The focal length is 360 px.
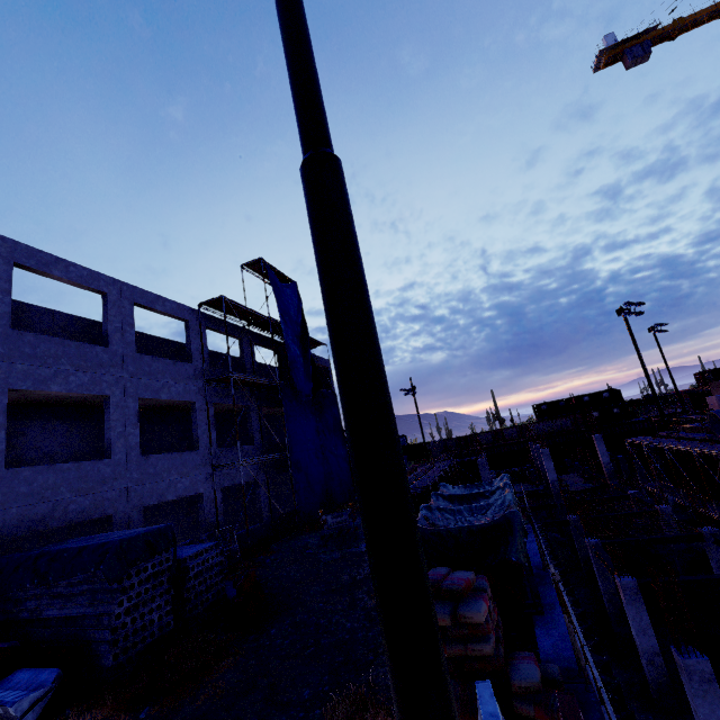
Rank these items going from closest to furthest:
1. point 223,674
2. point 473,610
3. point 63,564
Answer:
1. point 473,610
2. point 223,674
3. point 63,564

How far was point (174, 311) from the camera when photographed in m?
16.7

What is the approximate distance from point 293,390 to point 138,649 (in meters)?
14.7

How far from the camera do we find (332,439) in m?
25.0

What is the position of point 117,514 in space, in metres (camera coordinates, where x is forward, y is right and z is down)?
(12.02, -8.10, 5.17)

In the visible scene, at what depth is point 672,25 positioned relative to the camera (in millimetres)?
45375

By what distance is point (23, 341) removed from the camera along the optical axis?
10.8 m

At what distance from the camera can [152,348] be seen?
19.9 metres

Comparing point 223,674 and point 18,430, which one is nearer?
point 223,674

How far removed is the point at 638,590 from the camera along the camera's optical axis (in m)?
13.8

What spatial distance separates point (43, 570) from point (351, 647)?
23.3 ft

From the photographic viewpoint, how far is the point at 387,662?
201 centimetres

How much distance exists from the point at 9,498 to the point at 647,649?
70.8ft

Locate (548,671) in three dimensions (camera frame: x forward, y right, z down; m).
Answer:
(4.95, 2.59, 4.27)

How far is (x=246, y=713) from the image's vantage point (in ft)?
19.0

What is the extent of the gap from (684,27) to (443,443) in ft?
210

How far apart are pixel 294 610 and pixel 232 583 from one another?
367 cm

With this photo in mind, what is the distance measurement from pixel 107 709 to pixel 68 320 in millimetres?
15221

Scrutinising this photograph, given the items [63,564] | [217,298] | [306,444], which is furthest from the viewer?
[306,444]

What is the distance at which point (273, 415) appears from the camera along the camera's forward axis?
29391 mm

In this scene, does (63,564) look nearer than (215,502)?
Yes

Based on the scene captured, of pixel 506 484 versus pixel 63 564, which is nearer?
pixel 63 564

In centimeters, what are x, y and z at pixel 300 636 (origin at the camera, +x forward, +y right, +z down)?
(772, -127, 592)
